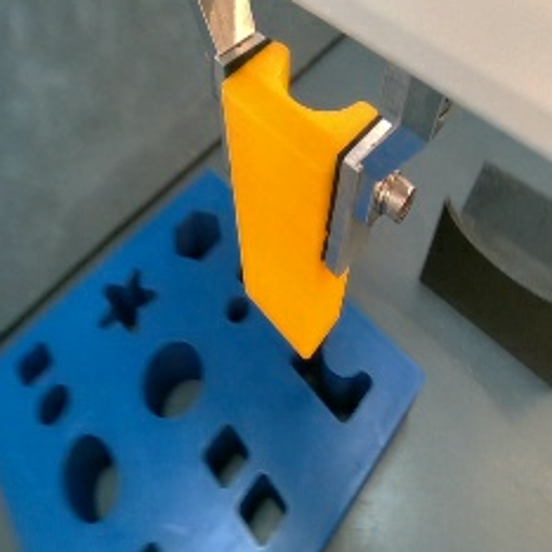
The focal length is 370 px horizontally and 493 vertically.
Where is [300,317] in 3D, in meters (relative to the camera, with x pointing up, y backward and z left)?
(-0.014, -0.168, -0.011)

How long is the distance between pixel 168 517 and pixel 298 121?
0.604ft

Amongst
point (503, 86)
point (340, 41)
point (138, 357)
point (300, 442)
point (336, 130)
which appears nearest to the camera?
point (503, 86)

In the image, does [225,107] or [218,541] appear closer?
[225,107]

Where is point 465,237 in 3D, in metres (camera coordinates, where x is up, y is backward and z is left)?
(0.022, -0.278, -0.142)

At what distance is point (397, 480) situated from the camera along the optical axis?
0.859ft

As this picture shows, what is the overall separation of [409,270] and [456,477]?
0.450 feet

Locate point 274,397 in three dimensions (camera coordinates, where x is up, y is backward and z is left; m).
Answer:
(-0.060, -0.242, 0.001)

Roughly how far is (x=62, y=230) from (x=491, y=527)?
39.8cm

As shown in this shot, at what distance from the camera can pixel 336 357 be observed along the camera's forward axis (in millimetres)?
252

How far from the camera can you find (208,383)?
9.80 inches

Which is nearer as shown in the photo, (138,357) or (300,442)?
(300,442)

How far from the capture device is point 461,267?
11.59 inches

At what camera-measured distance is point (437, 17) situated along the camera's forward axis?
0.214ft

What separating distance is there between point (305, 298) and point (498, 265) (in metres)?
0.19

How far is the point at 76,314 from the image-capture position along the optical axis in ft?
0.92

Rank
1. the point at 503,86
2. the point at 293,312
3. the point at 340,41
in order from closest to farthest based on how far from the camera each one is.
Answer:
the point at 503,86, the point at 293,312, the point at 340,41

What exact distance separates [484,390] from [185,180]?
325mm

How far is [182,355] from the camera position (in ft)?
0.90

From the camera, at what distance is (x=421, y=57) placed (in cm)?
7.0

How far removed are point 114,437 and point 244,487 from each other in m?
0.09

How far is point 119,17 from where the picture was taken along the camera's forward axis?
36.9 centimetres

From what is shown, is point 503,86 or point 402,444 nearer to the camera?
point 503,86
